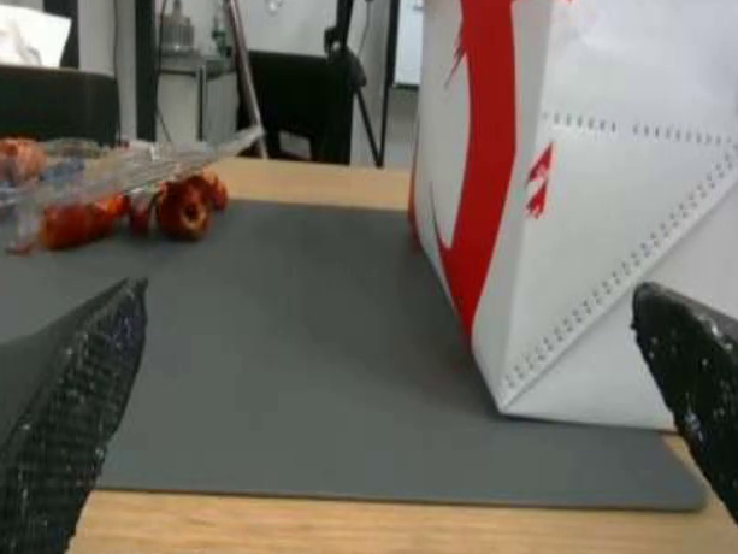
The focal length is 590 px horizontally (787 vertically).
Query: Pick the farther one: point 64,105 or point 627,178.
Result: Point 64,105
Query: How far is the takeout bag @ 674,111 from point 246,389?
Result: About 20.4 centimetres
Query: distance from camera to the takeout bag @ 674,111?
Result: About 24.0 centimetres
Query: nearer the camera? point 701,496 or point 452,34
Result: Point 701,496
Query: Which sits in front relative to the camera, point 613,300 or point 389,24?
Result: Point 613,300
